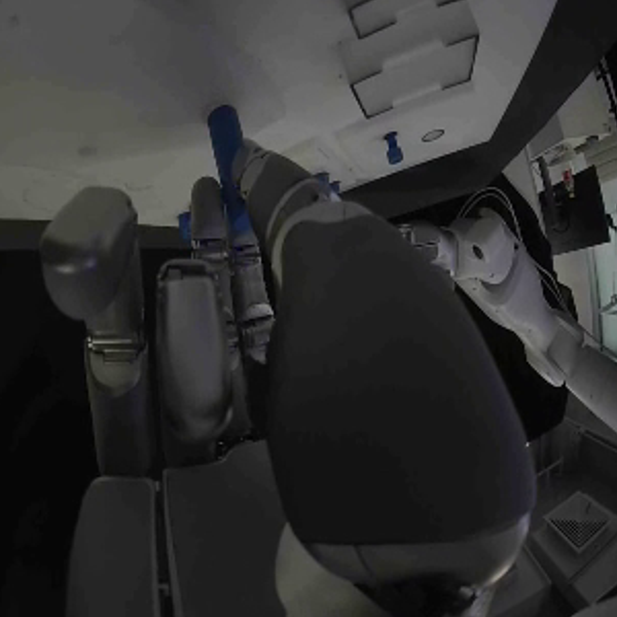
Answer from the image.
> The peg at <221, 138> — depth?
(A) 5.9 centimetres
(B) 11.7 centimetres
(B) 11.7 centimetres
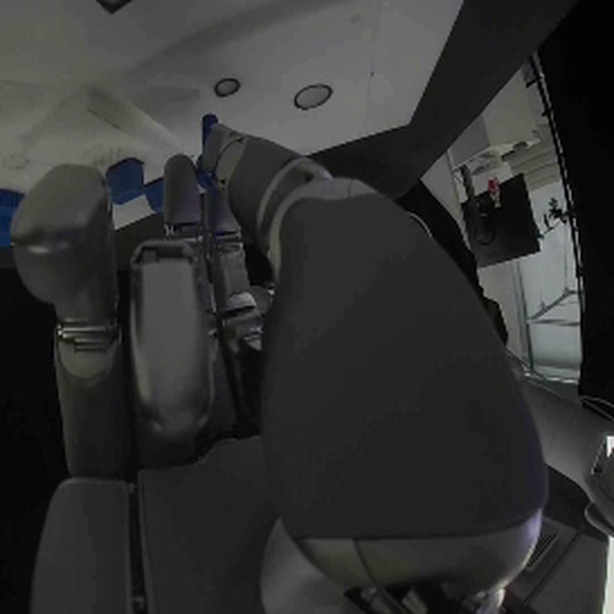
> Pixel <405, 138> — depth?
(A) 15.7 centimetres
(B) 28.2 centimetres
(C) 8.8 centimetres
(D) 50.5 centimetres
(B) 28.2 centimetres
